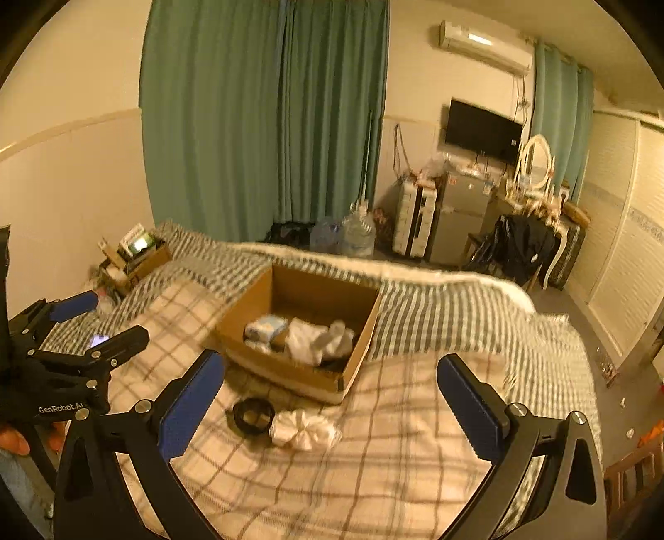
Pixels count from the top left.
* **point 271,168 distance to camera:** 2.122 m
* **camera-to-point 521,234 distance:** 1.106 m
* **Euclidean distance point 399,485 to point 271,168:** 2.358 m
